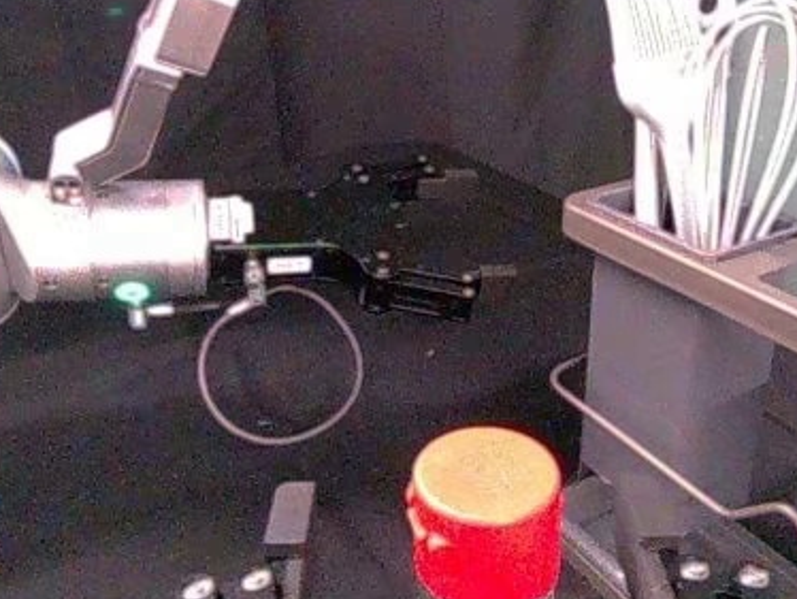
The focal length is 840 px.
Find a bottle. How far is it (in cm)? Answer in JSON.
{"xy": [484, 495], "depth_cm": 15.7}
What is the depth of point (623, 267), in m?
0.309
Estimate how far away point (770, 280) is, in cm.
26.3
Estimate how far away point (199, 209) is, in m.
0.390
